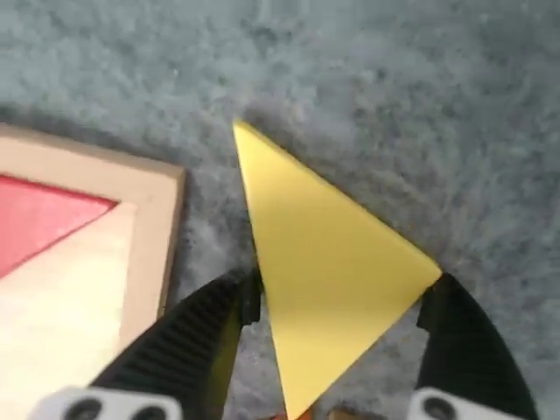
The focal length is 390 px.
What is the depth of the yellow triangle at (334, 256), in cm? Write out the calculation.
Actual size ≈ 4.1 cm
Endpoints: (260, 271), (409, 242)
Size in the image = √((409 − 260)² + (271 − 242)²) = 152 px
Depth = focal length × actual size / size in the image = 390 × 4.1 / 152 = 10.5 cm
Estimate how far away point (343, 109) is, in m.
0.097
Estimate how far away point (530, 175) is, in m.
0.103
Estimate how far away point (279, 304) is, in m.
0.111
